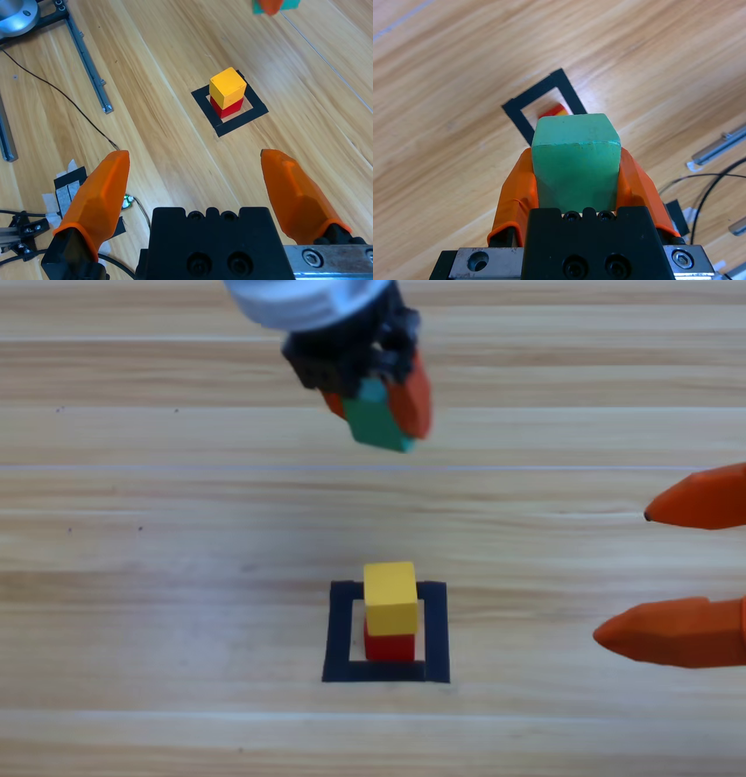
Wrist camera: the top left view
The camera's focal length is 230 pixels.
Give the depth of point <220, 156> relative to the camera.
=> 0.384m
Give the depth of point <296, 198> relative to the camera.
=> 0.103m
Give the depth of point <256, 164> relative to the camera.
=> 0.377m
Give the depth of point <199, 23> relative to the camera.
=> 0.478m
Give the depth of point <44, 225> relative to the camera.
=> 0.358m
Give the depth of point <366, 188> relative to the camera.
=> 0.354m
